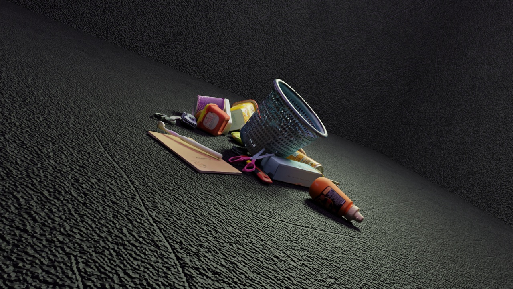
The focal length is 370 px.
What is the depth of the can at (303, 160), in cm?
121.5
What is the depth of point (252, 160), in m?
0.976
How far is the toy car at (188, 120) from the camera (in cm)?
117.7
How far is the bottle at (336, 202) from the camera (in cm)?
92.7
